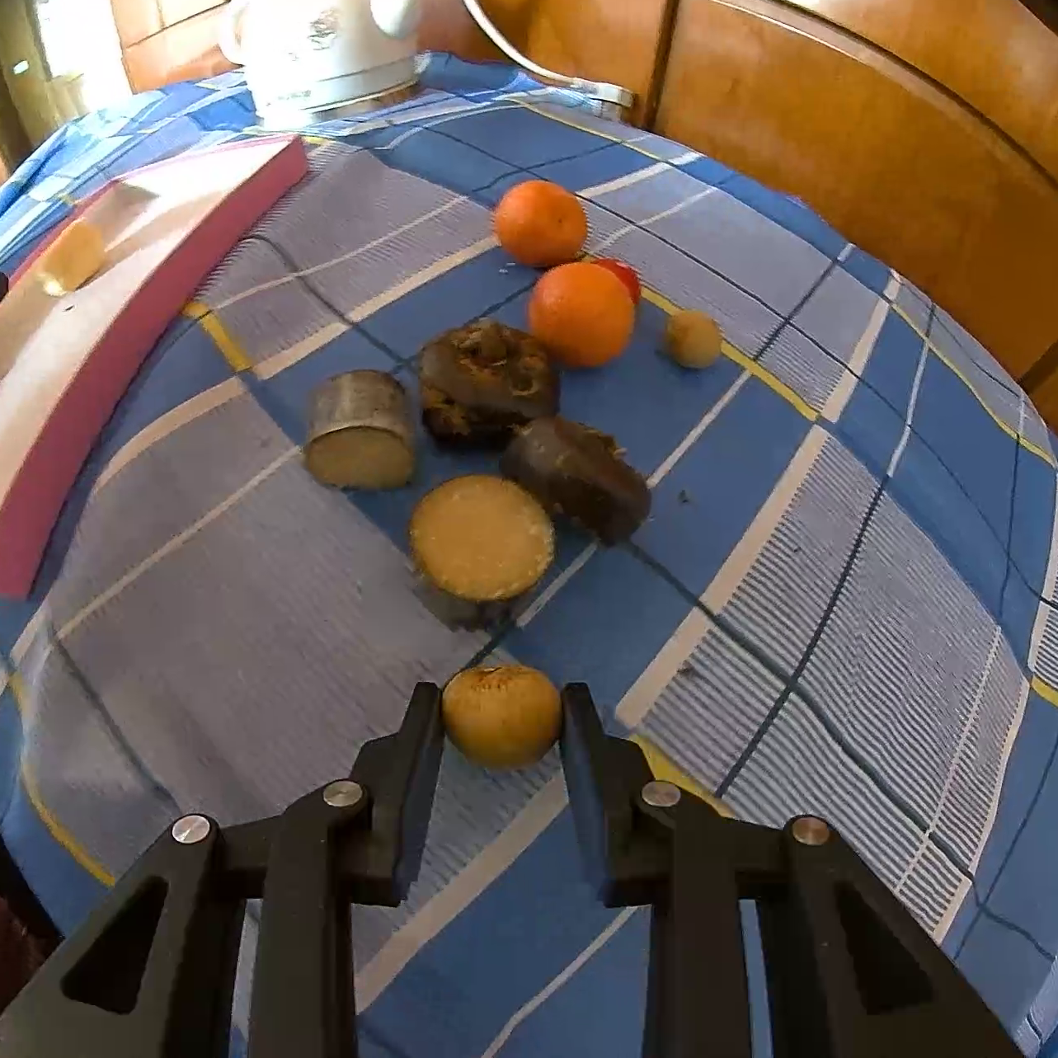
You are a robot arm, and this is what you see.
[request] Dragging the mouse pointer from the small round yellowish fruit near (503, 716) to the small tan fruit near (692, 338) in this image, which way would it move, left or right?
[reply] Right.
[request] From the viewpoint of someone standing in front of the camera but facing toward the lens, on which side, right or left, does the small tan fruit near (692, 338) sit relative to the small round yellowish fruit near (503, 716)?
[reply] Left.
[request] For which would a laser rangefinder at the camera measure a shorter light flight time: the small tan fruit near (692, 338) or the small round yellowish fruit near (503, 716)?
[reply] The small round yellowish fruit.
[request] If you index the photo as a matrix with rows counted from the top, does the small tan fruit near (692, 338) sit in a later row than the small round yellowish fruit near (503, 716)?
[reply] No.
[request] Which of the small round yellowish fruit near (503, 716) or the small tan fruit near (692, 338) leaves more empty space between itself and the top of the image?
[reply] The small round yellowish fruit.
